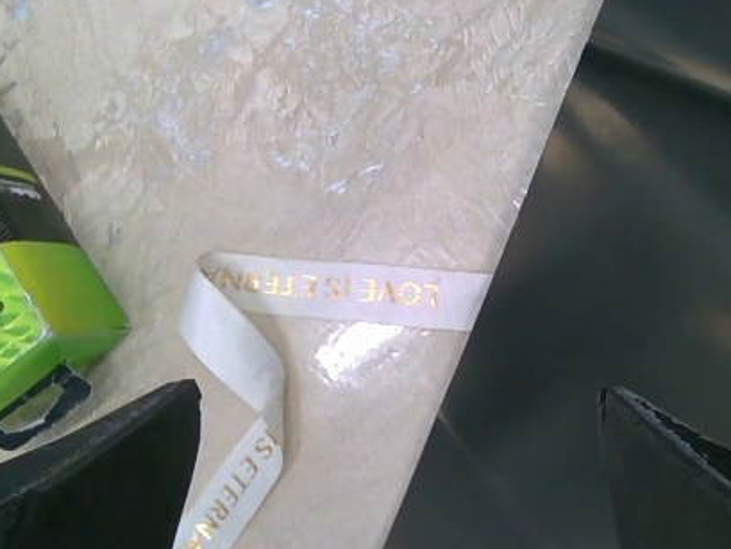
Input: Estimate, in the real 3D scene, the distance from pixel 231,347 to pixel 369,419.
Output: Roughly 2.6 inches
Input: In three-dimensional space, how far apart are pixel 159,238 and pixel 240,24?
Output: Roughly 4.0 inches
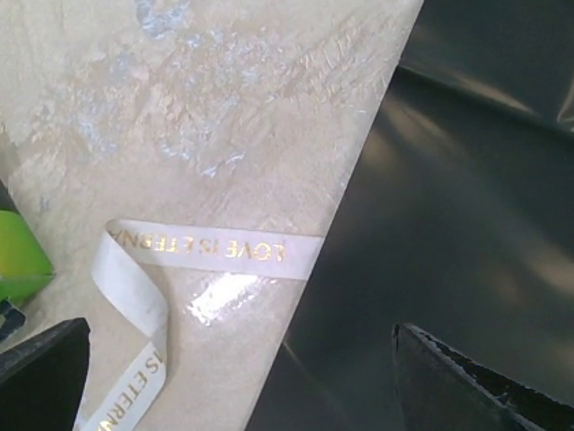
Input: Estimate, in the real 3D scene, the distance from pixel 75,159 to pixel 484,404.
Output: Roughly 11.6 inches
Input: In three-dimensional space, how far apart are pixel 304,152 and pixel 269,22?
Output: Roughly 3.1 inches
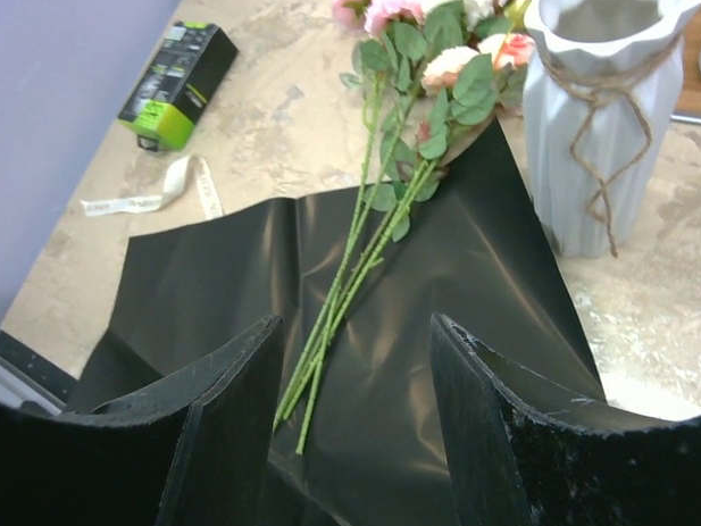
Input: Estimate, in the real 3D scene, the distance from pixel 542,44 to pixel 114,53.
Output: Roughly 30.8 inches
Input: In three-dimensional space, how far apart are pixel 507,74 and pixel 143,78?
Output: Roughly 20.8 inches
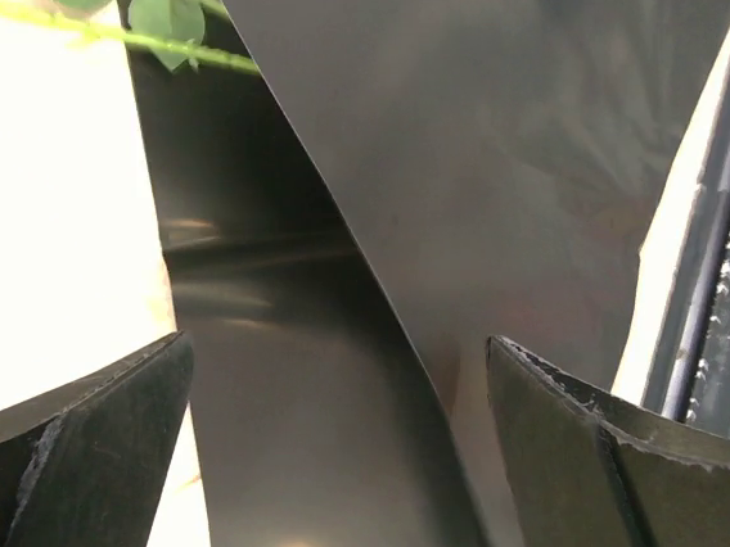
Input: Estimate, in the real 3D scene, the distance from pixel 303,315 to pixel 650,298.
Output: Roughly 9.0 inches
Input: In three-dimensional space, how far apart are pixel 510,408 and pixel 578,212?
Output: Roughly 7.8 inches
